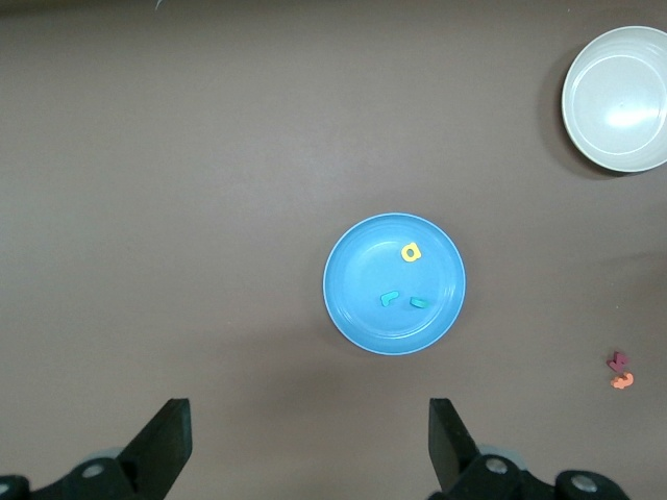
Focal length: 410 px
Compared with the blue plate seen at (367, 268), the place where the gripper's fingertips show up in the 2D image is lower.
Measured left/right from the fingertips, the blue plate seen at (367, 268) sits 5.3 centimeters to the right.
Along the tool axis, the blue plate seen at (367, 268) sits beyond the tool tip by 40.8 centimeters.
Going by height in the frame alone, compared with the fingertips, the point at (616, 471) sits lower.
